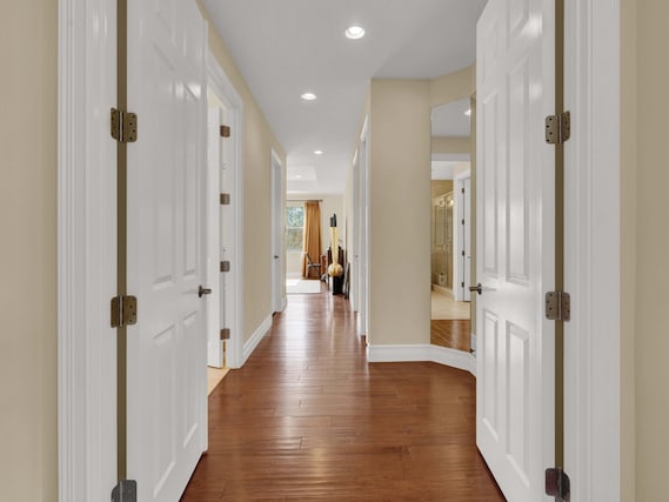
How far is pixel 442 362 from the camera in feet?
11.0

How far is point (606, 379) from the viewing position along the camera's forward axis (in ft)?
3.54

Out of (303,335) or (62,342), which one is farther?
(303,335)

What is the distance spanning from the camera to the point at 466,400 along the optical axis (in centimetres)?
257

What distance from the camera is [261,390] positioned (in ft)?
9.12

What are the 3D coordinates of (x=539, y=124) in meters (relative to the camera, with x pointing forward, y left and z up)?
(1.25, -0.67, 0.42)

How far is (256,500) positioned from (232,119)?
273 centimetres

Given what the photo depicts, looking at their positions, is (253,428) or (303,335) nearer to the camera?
(253,428)

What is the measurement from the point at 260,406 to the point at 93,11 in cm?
220

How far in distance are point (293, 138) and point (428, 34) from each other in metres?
3.03

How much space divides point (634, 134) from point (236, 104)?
2855 millimetres

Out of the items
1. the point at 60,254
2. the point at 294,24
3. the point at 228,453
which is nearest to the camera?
the point at 60,254

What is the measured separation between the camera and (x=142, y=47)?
4.08 feet

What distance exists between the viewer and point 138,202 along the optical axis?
3.98ft

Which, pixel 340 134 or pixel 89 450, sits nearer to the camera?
pixel 89 450

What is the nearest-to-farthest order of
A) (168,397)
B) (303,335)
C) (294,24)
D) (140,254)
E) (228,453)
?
(140,254), (168,397), (228,453), (294,24), (303,335)

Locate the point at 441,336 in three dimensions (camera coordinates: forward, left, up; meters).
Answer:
(3.49, -0.97, -0.78)

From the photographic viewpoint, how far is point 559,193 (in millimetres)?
1201

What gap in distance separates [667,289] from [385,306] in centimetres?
252

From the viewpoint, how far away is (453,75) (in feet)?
10.8

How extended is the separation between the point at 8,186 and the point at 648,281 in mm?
1632

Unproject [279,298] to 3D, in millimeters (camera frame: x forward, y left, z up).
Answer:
(5996, 848, -724)

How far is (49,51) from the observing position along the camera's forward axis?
39.7 inches
